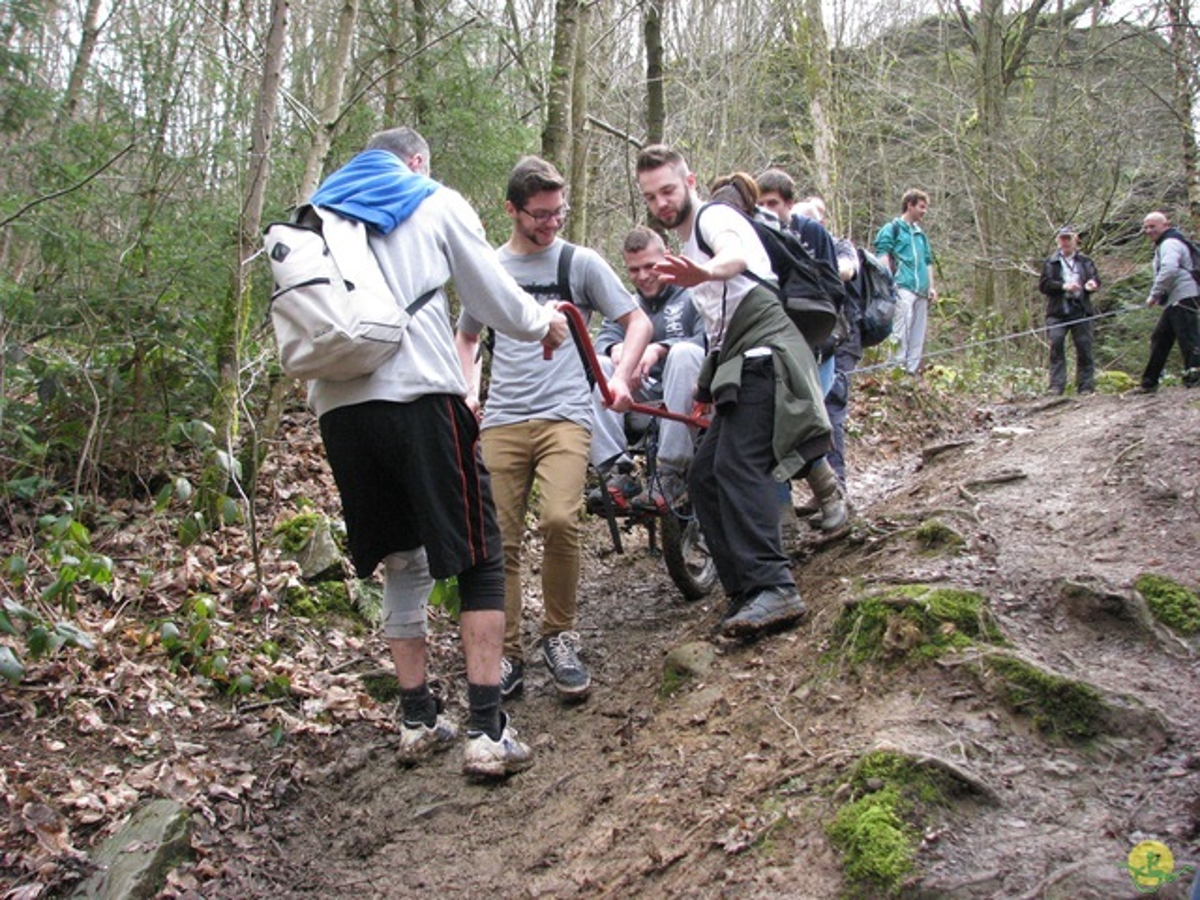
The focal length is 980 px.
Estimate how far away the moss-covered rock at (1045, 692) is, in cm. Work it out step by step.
Edges: (984, 665), (1107, 712)
Real size ≈ 40.4 cm
Apparent size = √((1107 − 984)² + (712 − 665)²) = 132 px
Depth = focal length × real size / apparent size = 980 × 40.4 / 132 = 299.9 cm
